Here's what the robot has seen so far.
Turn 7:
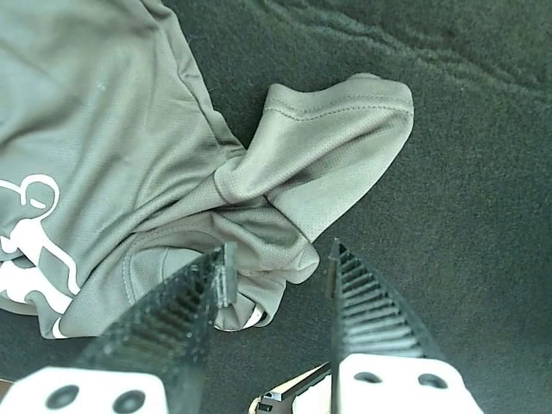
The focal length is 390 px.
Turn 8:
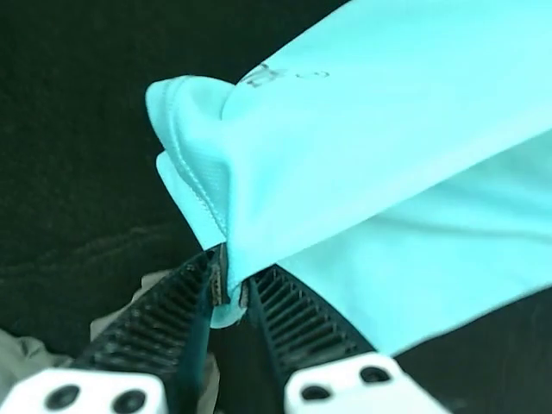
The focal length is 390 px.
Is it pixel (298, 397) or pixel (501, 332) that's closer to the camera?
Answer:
pixel (298, 397)
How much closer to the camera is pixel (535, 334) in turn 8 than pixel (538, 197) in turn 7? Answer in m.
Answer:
0.041 m
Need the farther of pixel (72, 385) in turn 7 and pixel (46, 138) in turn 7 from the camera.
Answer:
pixel (46, 138) in turn 7
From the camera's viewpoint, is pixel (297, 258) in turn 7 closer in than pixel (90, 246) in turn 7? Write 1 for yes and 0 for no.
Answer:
1
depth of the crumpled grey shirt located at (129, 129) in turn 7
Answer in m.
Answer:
0.212 m
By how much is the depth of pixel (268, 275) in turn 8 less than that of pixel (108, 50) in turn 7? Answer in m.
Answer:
0.087 m
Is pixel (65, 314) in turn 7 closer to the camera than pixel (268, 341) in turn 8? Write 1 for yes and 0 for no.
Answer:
0
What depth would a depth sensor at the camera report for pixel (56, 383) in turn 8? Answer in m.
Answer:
0.072 m
